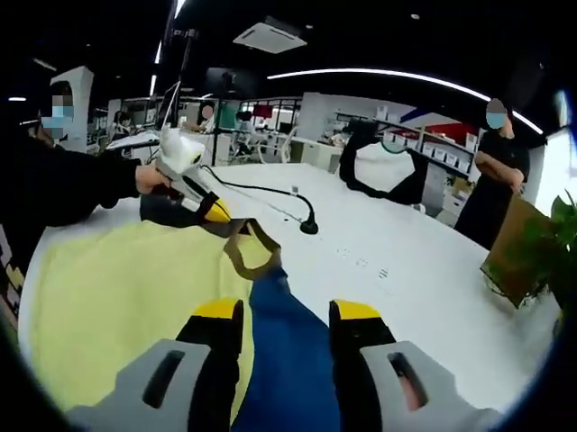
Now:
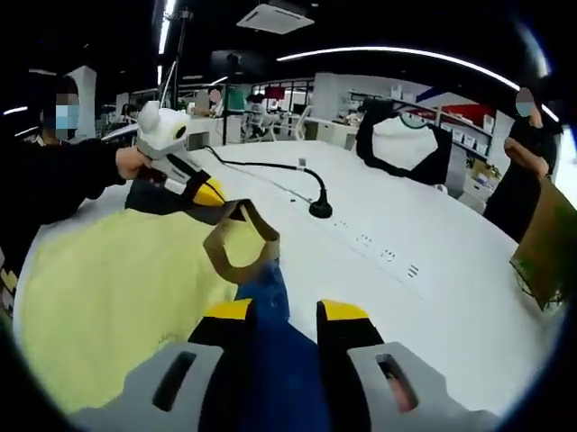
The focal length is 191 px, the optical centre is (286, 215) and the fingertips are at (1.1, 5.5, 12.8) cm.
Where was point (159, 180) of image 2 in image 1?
[175, 198]
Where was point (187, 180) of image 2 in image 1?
[201, 200]
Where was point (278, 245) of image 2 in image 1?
[279, 253]
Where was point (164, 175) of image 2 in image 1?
[181, 194]
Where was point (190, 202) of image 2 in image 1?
[202, 218]
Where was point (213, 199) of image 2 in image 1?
[221, 216]
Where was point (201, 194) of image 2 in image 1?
[212, 212]
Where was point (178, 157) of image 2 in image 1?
[191, 179]
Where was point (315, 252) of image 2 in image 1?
[307, 259]
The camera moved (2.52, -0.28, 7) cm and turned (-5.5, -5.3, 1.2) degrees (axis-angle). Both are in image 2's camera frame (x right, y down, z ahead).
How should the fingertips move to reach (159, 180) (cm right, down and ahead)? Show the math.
Match in image 1: (175, 198)
Lens distortion: too large to triangulate
Estimated depth ≈ 24.0 cm
Right of the camera ≈ -19.4 cm
Down from the camera ≈ -5.3 cm
From the fingertips = (right, down, depth) − fingertips = (-19.4, -5.3, 24.0) − (1.1, 5.5, 12.8) = (-20.5, -10.8, 11.2) cm
If I closed now, would that point be between the fingertips? no
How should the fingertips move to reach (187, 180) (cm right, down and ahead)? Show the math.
Match in image 1: (201, 200)
Lens distortion: too large to triangulate
Estimated depth ≈ 24.8 cm
Right of the camera ≈ -14.5 cm
Down from the camera ≈ -5.1 cm
From the fingertips = (right, down, depth) − fingertips = (-14.5, -5.1, 24.8) − (1.1, 5.5, 12.8) = (-15.6, -10.6, 12.0) cm
If I closed now, would that point be between the fingertips? no
